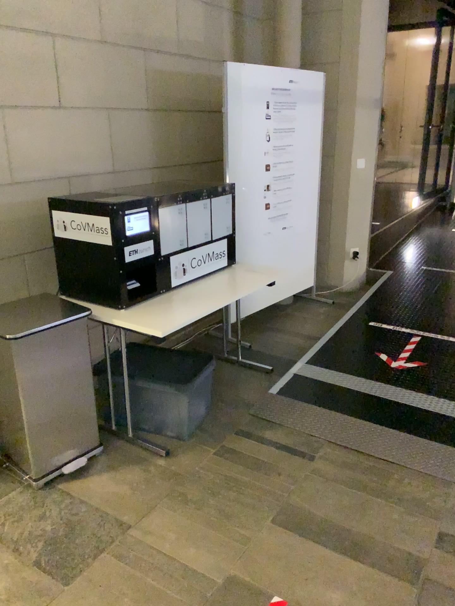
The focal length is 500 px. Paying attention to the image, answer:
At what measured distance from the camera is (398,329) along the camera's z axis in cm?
371

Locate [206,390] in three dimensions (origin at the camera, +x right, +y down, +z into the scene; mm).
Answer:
(-114, 526, 2814)

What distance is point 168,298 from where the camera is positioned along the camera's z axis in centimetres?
264

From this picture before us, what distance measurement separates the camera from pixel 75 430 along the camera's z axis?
2.48m

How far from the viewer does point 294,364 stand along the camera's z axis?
132 inches

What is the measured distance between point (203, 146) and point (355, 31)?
1560 millimetres

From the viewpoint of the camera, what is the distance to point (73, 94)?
2992 mm

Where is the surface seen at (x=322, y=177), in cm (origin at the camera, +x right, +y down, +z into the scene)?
(87, -108, 457)

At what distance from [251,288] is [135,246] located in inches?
28.1

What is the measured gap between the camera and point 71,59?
2939mm

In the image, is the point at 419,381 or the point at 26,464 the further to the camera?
the point at 419,381

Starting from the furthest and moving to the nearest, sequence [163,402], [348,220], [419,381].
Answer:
1. [348,220]
2. [419,381]
3. [163,402]

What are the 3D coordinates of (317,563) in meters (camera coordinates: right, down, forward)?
(0.34, 0.99, 1.87)

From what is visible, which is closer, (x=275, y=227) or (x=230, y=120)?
(x=230, y=120)

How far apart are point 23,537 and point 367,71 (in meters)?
4.21

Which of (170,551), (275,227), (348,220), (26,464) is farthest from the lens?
(348,220)

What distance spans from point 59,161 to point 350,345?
2.27 metres

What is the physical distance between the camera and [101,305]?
2500mm

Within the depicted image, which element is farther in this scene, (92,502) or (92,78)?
(92,78)

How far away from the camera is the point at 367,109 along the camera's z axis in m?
4.45

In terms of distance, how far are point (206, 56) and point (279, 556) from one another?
3631mm

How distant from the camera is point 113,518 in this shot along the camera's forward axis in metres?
2.10

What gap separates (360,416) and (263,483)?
763 mm
